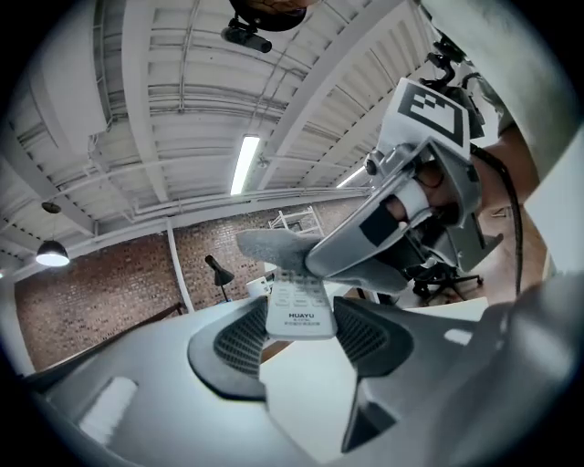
Work out how far the spot at [338, 146] is from the camera's viewpoint.
About 2.78 metres
What's farther from the viewpoint: the spot at [311, 255] or the spot at [247, 124]?
The spot at [247, 124]
Which has the larger distance to the camera, the spot at [275, 256] or the spot at [271, 214]?
The spot at [271, 214]
Measure the straight-line distance from the spot at [247, 124] to the spot at [338, 146].
About 2.09 metres
